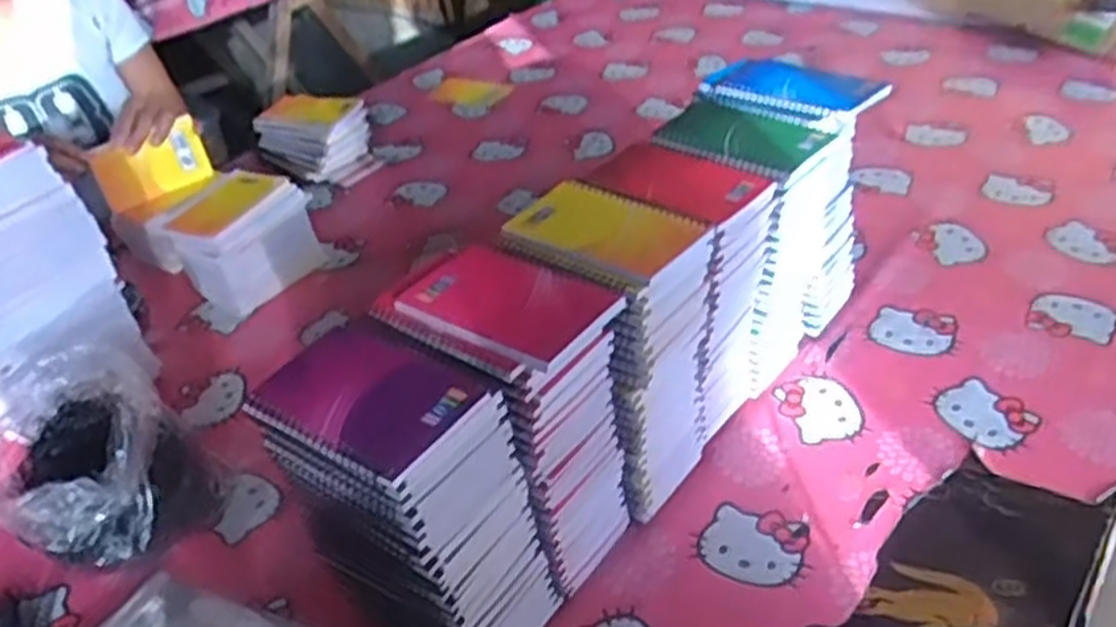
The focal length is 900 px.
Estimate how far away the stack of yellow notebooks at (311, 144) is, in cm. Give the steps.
Opposite edges: (254, 131), (370, 131)
Physical span ≈ 16.8 cm
Span in the image = 370 − 254 = 116 px
Distance = focal length × physical span ÷ span in the image = 900 × 16.8 ÷ 116 = 130.3 cm
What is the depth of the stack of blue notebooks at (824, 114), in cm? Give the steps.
Opposite edges: (808, 66), (808, 335)
Physical span ≈ 26.5 cm
Span in the image = 335 − 66 = 269 px
Distance = focal length × physical span ÷ span in the image = 900 × 26.5 ÷ 269 = 88.7 cm
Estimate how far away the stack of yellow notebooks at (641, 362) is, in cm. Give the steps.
Opposite edges: (563, 180), (698, 462)
Physical span ≈ 24.5 cm
Span in the image = √((698 − 563)² + (462 − 180)²) = 313 px
Distance = focal length × physical span ÷ span in the image = 900 × 24.5 ÷ 313 = 70.4 cm
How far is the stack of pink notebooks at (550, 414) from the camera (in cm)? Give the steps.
Opposite edges: (432, 260), (620, 537)
Physical span ≈ 24.4 cm
Span in the image = √((620 − 432)² + (537 − 260)²) = 335 px
Distance = focal length × physical span ÷ span in the image = 900 × 24.4 ÷ 335 = 65.6 cm
